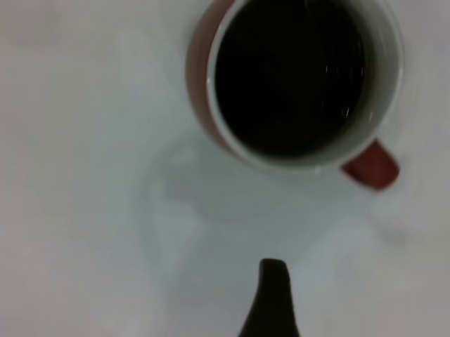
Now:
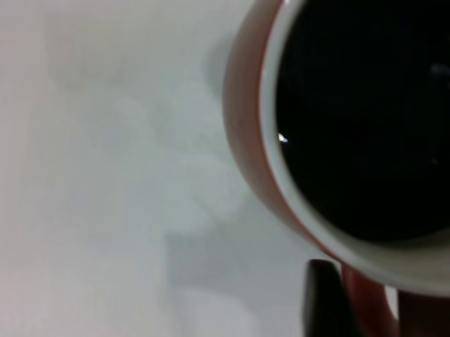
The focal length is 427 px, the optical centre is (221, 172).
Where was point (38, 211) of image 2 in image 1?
out of view
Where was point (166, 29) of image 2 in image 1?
out of view
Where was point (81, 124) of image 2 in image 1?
out of view
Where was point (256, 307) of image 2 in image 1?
[10, 46]
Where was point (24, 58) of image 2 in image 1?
out of view
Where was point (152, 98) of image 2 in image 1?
out of view
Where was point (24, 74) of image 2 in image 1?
out of view
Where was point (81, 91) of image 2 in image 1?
out of view
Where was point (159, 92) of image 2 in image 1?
out of view
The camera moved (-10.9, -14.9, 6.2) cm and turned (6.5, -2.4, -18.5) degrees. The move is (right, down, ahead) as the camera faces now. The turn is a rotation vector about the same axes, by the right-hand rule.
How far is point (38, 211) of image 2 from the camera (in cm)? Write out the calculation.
In image 1: out of view, so can't triangulate
Depth ~ 20.8 cm
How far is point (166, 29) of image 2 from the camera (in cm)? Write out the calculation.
In image 1: out of view, so can't triangulate
Depth ~ 19.5 cm
